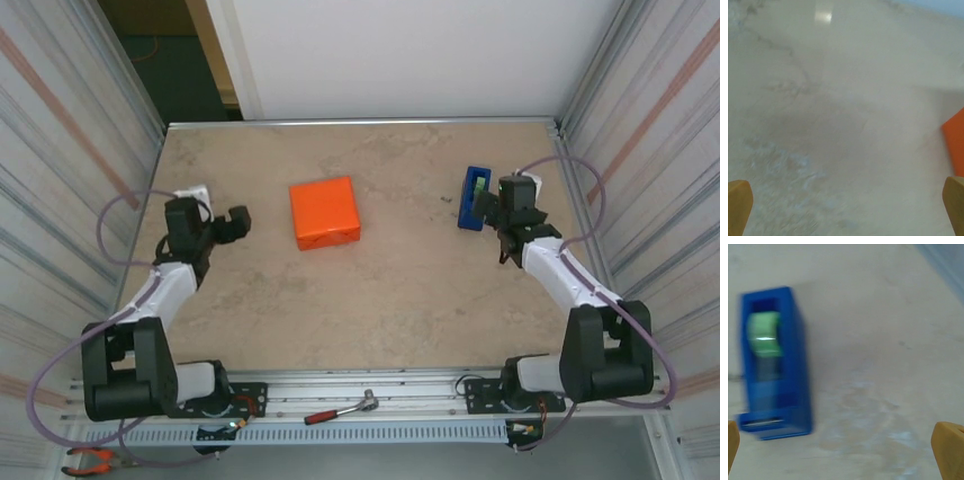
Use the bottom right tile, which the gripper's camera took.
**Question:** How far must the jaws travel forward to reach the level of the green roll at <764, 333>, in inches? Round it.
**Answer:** 4 in from the fingertips.

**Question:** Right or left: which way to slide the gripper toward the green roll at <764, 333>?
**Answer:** Left, no doubt.

